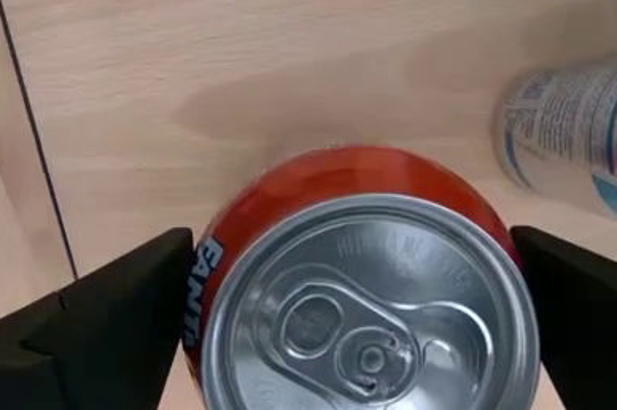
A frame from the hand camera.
The upright orange can at [350, 305] lies roughly 2.5 cm from the fingertips.
